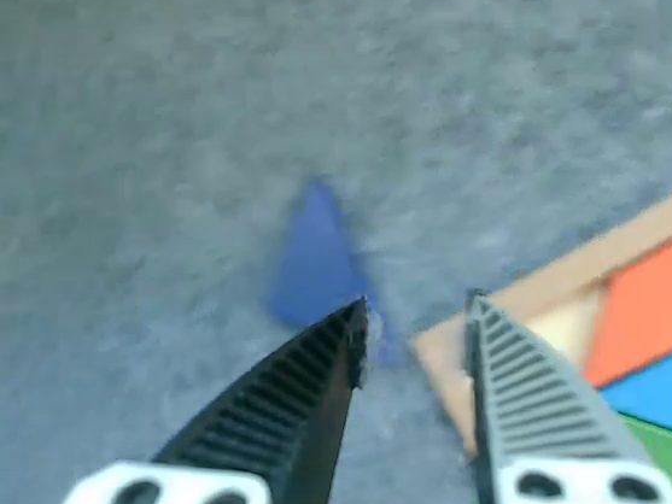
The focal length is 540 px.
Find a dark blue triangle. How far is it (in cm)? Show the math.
Pixel: (320, 279)
Edge pixels: (268, 306), (357, 269)
Apparent span = √((357 - 268)² + (306 - 269)²) = 96 px
Real span ≈ 3.1 cm
Depth = focal length × real span / apparent span = 540 × 3.1 / 96 = 17.4 cm
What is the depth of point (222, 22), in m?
0.20
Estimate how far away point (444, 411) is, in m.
0.17
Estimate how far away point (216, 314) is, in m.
0.19
